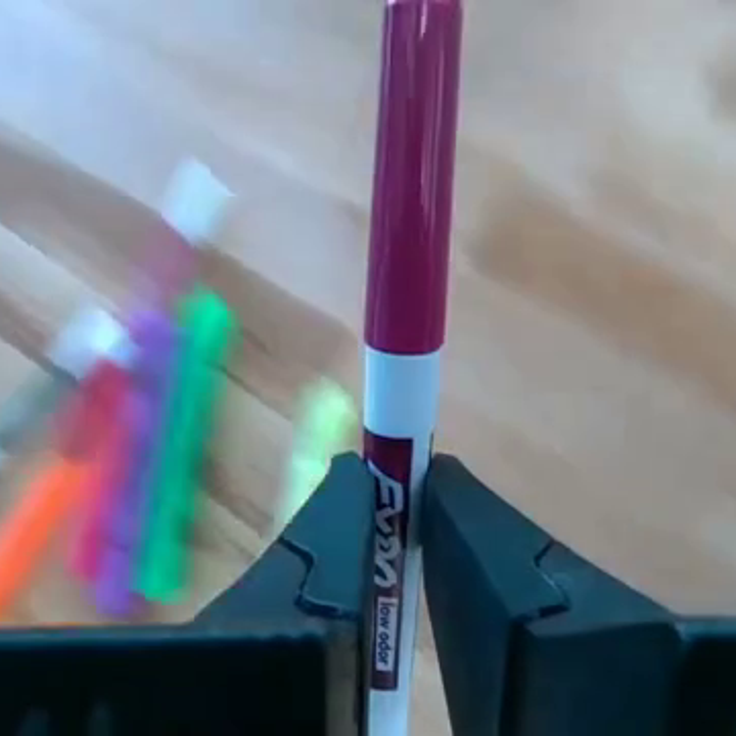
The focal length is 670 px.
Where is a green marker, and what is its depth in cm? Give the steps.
Position in the image: (209, 324)
Edge pixels: (157, 602), (213, 292)
Span in the image = sqrt((213 - 157)**2 + (602 - 292)**2) = 315 px
Real span ~ 12.3 cm
Distance = focal length * real span / span in the image = 670 * 12.3 / 315 = 26.2 cm
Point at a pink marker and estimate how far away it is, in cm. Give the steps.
Position in the image: (403, 74)
Edge pixels: (364, 364), (438, 369)
Span in the image = sqrt((438 - 364)**2 + (369 - 364)**2) = 74 px
Real span ~ 1.0 cm
Distance = focal length * real span / span in the image = 670 * 1.0 / 74 = 9.1 cm
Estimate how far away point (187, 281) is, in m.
0.29
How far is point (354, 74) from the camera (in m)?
0.28
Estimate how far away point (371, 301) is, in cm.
9.3
